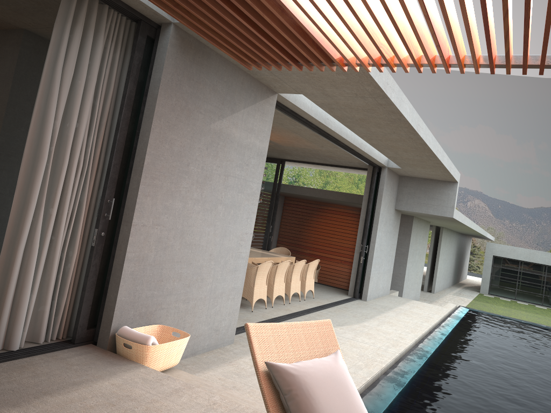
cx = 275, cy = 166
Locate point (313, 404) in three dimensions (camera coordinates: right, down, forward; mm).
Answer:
(184, 1137, 2270)

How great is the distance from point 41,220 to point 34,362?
3.51ft

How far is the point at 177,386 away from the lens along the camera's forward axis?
3.59m

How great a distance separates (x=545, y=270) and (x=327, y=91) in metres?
23.9

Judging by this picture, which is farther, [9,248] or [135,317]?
[135,317]

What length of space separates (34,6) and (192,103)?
69.5 inches

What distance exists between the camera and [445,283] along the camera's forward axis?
2433 cm

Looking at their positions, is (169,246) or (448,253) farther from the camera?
(448,253)

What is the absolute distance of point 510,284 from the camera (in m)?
25.2

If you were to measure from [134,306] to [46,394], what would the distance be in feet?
4.22

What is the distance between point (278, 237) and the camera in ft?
57.7

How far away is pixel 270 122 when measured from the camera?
623cm

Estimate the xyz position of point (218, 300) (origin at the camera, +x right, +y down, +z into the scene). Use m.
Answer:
(-0.67, 1.57, 5.58)

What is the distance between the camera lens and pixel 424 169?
11.0 meters

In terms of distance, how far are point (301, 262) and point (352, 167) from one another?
4229mm

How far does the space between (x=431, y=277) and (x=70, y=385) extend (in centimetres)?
2123

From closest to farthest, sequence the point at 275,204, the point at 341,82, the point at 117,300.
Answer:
the point at 117,300, the point at 341,82, the point at 275,204

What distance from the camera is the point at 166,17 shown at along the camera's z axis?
4292 mm

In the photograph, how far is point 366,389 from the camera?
5157mm

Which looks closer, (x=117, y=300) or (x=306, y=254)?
(x=117, y=300)

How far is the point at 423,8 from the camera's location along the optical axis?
2.86m

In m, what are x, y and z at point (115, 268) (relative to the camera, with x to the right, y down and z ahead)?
(-1.41, 0.90, 4.20)

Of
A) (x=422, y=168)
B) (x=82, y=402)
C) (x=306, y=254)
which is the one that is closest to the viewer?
(x=82, y=402)
